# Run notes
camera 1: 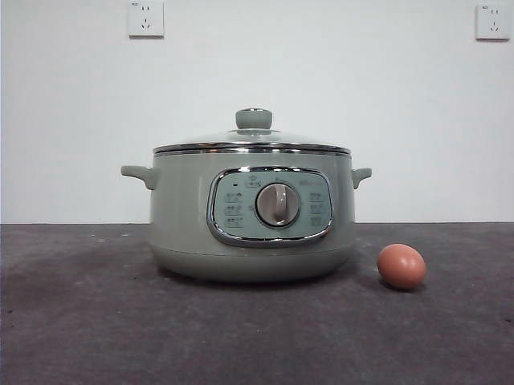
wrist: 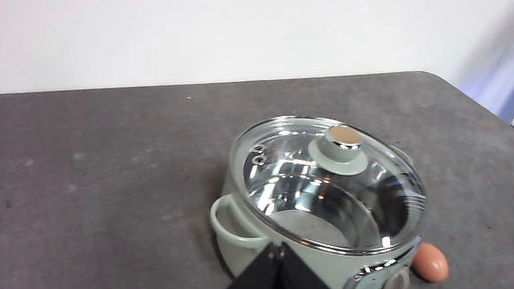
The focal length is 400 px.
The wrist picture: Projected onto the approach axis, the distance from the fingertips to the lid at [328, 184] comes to 41 cm.
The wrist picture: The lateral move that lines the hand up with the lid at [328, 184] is 7 cm right.
